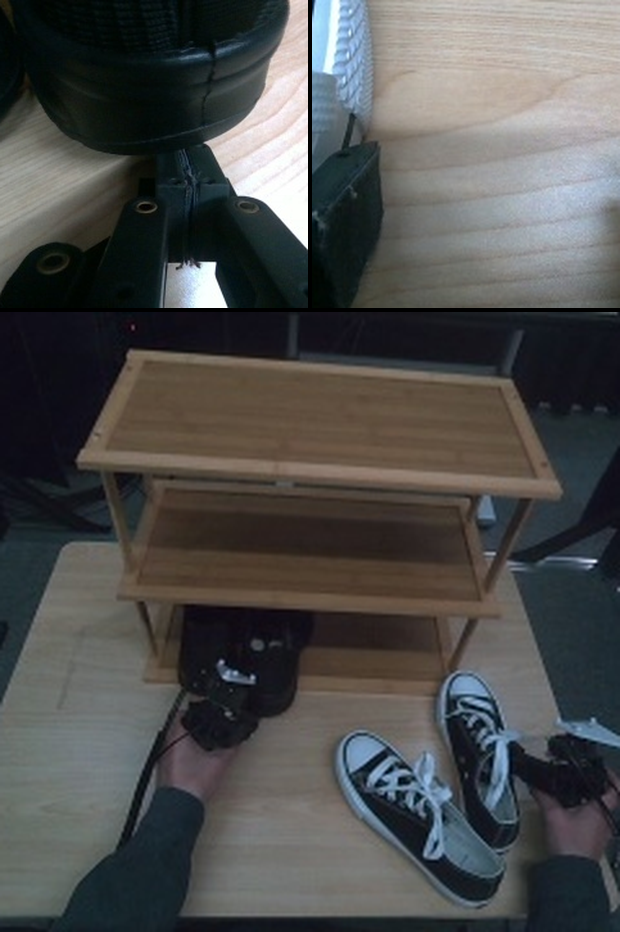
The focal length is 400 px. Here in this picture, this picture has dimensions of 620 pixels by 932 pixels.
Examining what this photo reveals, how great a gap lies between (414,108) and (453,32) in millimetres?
34

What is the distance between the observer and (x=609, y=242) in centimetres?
10.6

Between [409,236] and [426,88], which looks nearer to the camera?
[409,236]

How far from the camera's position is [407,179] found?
0.115m

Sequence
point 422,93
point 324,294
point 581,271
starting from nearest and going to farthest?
point 324,294 < point 581,271 < point 422,93

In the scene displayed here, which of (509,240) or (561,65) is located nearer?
(509,240)

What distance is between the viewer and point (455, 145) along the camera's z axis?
0.391ft

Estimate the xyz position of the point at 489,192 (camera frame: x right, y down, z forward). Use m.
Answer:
(0.007, 0.011, 0.113)

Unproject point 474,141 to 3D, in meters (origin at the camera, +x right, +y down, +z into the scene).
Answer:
(0.003, -0.004, 0.120)

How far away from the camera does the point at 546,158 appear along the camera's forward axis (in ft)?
0.385

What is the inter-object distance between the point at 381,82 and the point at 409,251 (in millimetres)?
56

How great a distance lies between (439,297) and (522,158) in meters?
0.045

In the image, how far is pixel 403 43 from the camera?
0.138 meters

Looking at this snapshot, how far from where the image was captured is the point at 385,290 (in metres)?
0.101

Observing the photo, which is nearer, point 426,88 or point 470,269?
point 470,269

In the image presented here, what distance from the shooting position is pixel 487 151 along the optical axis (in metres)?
0.118

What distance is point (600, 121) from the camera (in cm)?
12.3

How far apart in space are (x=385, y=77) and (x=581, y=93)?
6.3cm

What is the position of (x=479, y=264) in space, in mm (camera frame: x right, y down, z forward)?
(4, 28, 104)

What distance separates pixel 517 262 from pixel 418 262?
0.025m

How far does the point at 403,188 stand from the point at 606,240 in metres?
0.057

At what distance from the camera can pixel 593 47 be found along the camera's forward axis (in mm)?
136

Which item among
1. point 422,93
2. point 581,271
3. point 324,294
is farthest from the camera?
point 422,93
